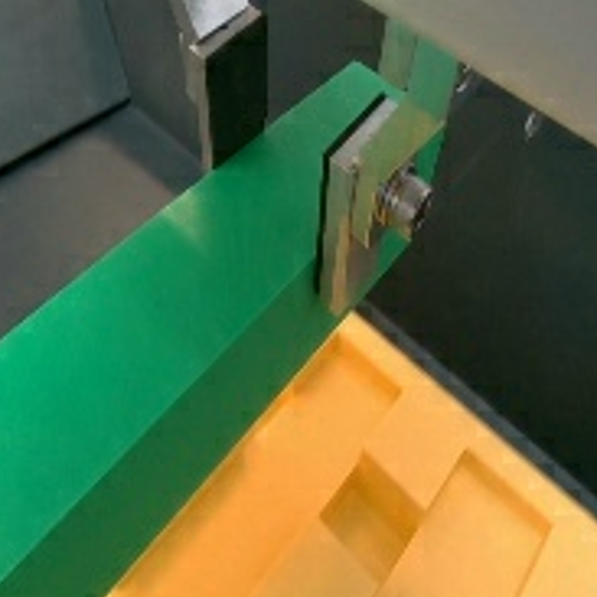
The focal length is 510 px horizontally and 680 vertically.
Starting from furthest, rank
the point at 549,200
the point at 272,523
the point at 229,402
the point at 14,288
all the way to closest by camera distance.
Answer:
the point at 14,288, the point at 549,200, the point at 272,523, the point at 229,402

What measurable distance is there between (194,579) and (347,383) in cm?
10.2

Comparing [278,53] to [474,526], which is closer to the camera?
[474,526]

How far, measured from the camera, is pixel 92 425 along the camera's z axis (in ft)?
0.32

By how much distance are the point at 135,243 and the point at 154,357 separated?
0.090 feet

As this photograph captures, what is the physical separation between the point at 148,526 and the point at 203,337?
0.04m

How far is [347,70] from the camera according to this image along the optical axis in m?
0.17

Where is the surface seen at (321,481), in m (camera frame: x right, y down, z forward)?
(0.010, 0.060, 0.223)

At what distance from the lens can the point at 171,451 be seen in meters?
0.11

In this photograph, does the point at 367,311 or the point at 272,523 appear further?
the point at 367,311

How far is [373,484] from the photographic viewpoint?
227 millimetres

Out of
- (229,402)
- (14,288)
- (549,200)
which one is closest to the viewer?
(229,402)

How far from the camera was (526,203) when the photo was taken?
26.6 cm

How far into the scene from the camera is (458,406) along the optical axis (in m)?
0.24

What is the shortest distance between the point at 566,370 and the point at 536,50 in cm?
24.8

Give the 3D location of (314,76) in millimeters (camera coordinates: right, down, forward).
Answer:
(10, -105, 329)

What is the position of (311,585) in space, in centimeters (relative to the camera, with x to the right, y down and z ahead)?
(0.5, 8.1, 18.8)

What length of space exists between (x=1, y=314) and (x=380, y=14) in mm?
267

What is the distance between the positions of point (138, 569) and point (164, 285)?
11.7 centimetres

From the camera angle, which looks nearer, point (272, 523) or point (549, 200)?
point (272, 523)

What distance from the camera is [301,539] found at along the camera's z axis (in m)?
0.20

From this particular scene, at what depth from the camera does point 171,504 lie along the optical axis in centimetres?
11.6

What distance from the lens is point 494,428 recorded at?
0.30m
